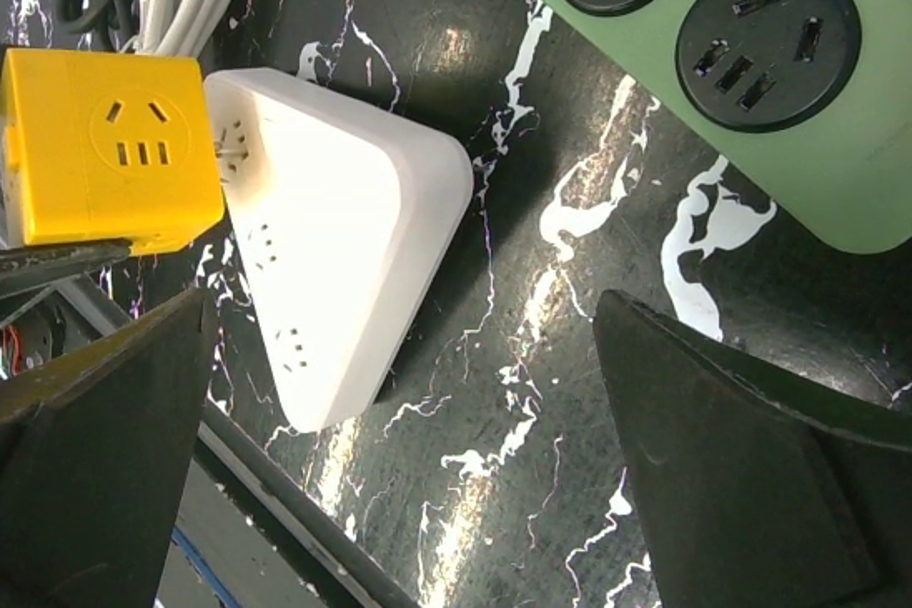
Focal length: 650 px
Operator: If I stand where the camera is, which way do I move my hand to go from the green power strip to the yellow plug, right or left?
Robot: Left
Operator: If you widened the canvas to add room next to the green power strip on the side away from the yellow plug, which edge would you extend, left or right?
Robot: Right
Operator: Someone says the white triangular socket adapter is nearer to the camera than the green power strip. Are they right?
Robot: No
Operator: With only the camera's flash as light, would the green power strip receive less flash light than the yellow plug?
Robot: No
